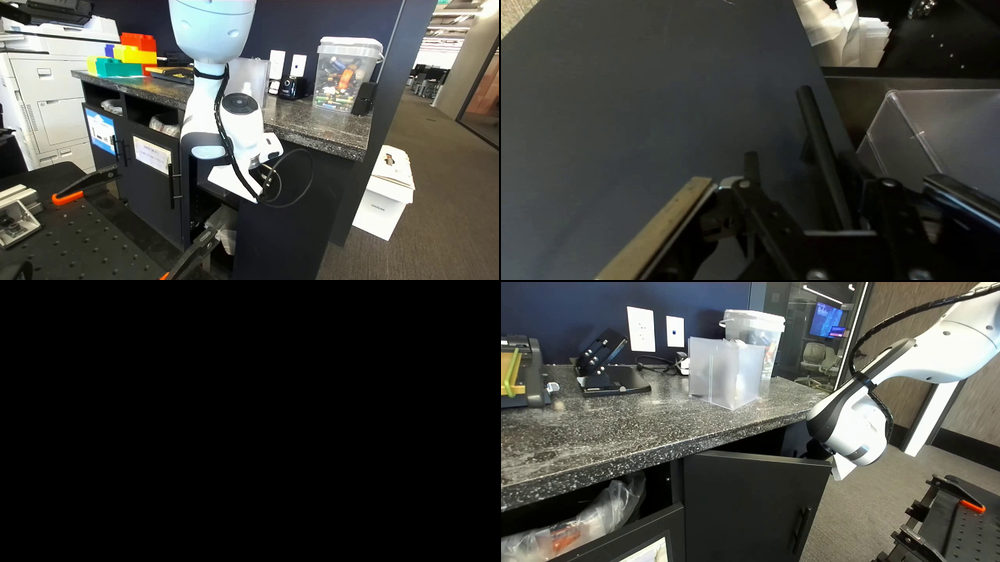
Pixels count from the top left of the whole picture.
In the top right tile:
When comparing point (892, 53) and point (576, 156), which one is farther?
point (892, 53)

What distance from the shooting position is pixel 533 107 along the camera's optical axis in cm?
23.8

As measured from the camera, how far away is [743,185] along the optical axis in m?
0.121

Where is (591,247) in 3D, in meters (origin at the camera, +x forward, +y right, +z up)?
(0.170, -0.094, -0.063)

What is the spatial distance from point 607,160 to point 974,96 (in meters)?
0.402

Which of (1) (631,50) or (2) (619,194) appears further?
(1) (631,50)

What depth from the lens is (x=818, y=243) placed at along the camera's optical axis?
78mm

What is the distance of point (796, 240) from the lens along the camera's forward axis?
80 mm

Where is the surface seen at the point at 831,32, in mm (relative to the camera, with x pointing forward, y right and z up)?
(601, 172, 229)

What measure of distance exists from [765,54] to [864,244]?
0.778 feet

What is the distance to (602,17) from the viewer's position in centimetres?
32.9

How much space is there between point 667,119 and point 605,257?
11.1cm

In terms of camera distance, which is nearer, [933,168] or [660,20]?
[933,168]

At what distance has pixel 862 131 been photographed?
368mm

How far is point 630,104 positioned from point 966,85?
1.221 ft

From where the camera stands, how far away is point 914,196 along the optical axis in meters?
0.126

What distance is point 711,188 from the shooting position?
0.118m
